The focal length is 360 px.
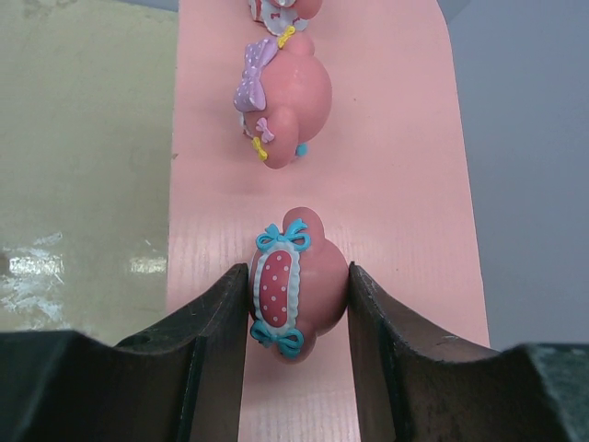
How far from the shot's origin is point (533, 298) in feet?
1.528

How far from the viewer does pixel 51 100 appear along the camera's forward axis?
1.618 ft

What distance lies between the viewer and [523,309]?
1.573 feet

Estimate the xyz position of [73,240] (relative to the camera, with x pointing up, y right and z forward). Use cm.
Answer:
(-1.8, -29.9, 46.9)

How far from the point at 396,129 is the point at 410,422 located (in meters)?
0.183

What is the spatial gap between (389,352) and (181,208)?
0.132m

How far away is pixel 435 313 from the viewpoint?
19.9 cm

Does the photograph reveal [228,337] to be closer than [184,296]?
Yes

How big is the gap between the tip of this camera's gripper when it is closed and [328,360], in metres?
0.058

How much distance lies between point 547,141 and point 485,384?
1.722ft

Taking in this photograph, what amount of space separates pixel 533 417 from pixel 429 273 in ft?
0.584

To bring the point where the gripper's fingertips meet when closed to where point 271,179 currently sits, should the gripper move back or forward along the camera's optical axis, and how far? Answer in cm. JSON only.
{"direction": "forward", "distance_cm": 3.9}

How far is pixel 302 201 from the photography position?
0.627 ft

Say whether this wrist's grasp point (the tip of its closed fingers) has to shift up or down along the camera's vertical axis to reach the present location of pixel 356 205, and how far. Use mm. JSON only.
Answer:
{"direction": "up", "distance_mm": 29}

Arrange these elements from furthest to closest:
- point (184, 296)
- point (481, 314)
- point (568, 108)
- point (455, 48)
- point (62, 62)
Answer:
point (455, 48) > point (62, 62) > point (568, 108) > point (481, 314) > point (184, 296)

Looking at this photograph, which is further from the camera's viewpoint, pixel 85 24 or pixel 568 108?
pixel 85 24

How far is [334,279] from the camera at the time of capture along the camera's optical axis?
12.8cm

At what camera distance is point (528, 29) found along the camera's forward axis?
0.488 m

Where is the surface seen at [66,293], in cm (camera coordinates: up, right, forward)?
(-8.4, -29.9, 45.5)

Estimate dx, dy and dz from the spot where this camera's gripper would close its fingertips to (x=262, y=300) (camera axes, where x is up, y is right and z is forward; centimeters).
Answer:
(-0.7, -1.2, -2.8)

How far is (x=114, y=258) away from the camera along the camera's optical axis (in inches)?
18.94

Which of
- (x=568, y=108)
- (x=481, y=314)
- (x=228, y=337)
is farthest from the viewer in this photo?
(x=568, y=108)

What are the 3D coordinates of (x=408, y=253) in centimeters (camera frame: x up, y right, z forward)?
(-1.5, 5.9, 20.2)

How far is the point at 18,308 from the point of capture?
0.435 metres

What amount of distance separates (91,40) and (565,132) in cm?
65.8

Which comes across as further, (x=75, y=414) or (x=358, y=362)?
(x=358, y=362)

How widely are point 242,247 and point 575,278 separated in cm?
42.7
